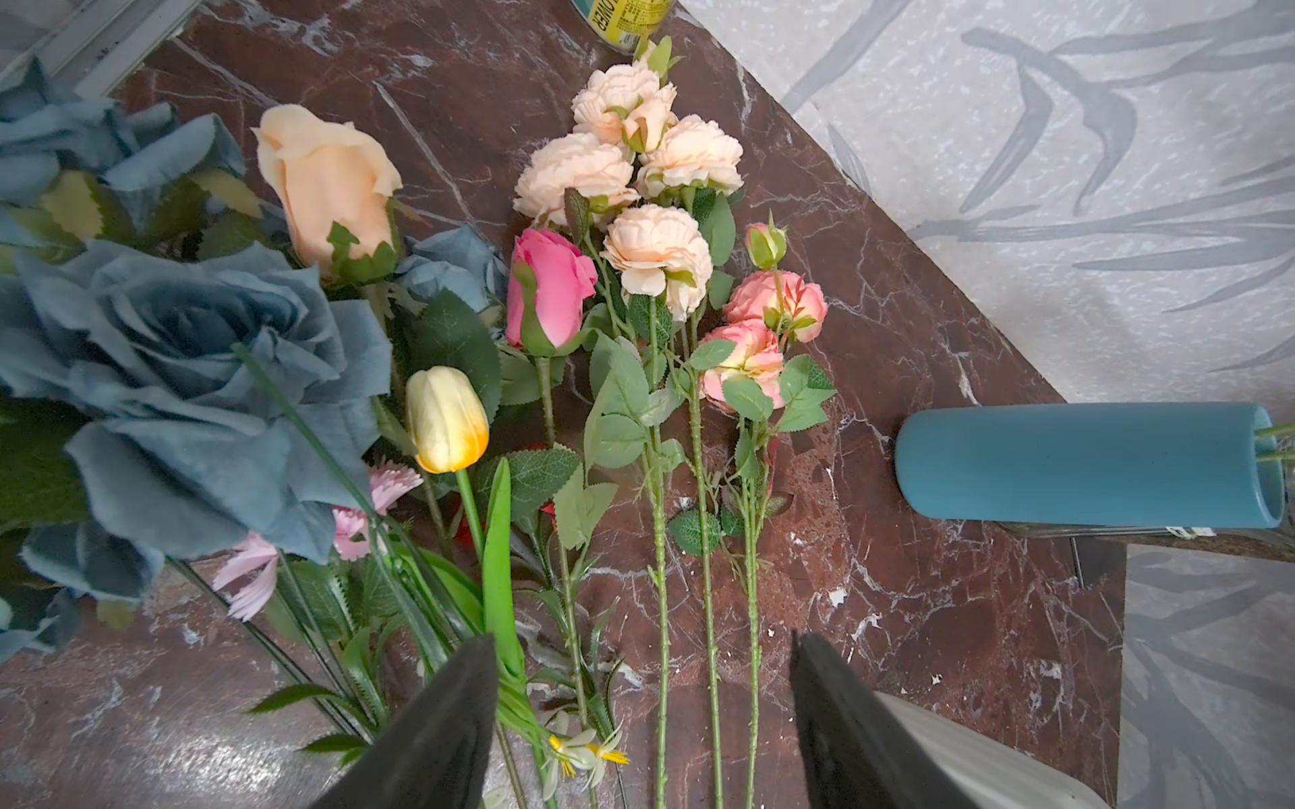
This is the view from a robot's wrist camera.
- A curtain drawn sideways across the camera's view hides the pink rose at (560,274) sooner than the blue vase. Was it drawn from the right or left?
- Left
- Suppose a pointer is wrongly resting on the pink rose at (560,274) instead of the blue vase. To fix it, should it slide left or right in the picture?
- Right
